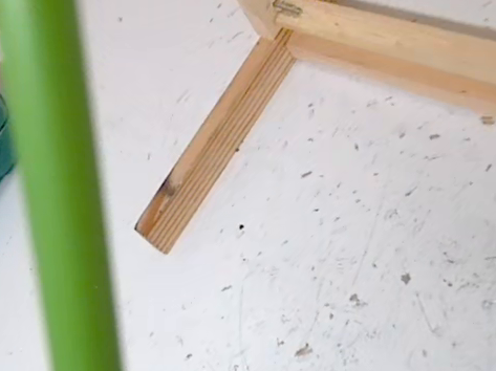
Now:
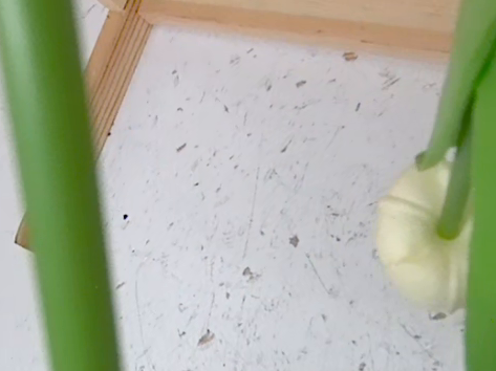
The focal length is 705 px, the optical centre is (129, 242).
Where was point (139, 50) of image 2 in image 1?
[279, 80]
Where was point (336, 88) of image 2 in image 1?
[470, 147]
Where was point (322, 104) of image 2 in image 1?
[454, 159]
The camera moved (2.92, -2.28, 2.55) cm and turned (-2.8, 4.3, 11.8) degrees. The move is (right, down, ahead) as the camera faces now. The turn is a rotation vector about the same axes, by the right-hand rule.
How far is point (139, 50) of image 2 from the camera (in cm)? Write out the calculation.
In image 1: (279, 80)
Lens distortion: small, but non-square pixels can throw off triangulation
Depth: about 37.2 cm
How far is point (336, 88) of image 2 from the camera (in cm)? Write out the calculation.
In image 1: (470, 147)
Lens distortion: small, but non-square pixels can throw off triangulation
Depth: about 30.4 cm
